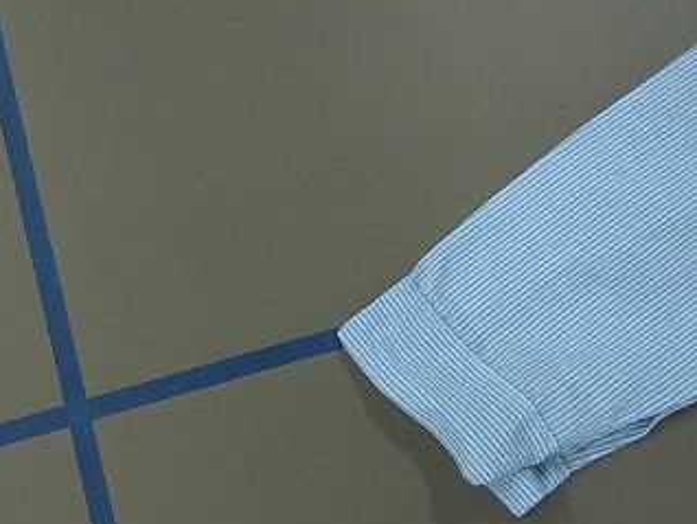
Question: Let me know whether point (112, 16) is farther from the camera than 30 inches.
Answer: no

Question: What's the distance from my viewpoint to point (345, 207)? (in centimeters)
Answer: 48.2 centimeters.

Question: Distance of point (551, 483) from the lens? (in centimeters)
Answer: Around 45.7 centimeters.

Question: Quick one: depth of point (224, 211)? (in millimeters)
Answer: That's 479 millimeters.

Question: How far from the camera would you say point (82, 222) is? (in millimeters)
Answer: Estimated at 475 millimeters.

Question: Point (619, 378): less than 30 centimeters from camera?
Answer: no

